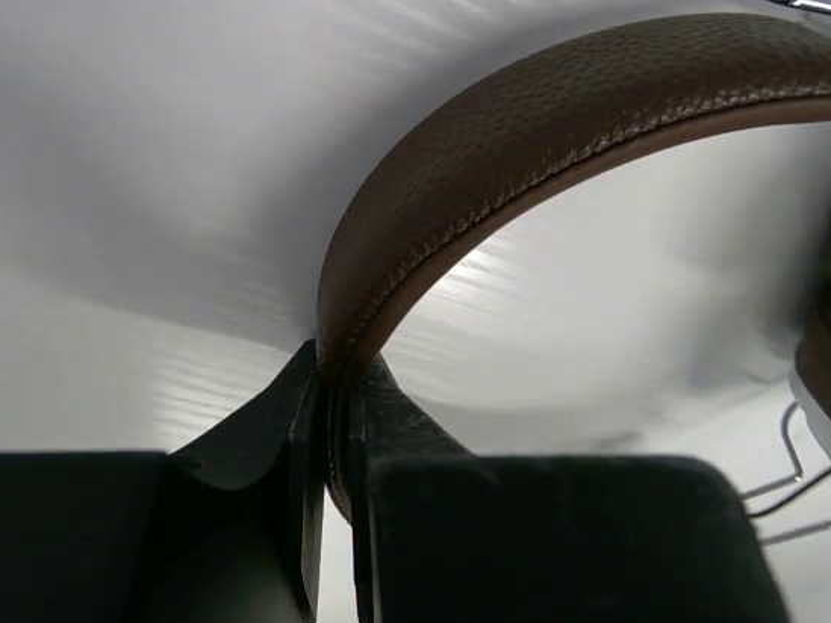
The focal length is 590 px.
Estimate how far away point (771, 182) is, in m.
0.139
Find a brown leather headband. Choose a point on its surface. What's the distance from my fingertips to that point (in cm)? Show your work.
Where the fingertips would meet: at (339, 351), depth ~ 14.9 cm
Brown leather headband: at (609, 97), depth ~ 8.8 cm
Ahead = object depth - fingertip depth = 8.8 - 14.9 = -6.1 cm
Right of the fingertips ~ 4.3 cm
Down from the fingertips ~ -4.5 cm
Straight-line distance = sqrt(ahead**2 + right**2 + down**2) = sqrt((-6.1)**2 + 4.3**2 + (-4.5)**2) = 8.7 cm
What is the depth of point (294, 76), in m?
0.109
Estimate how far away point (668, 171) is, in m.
0.133
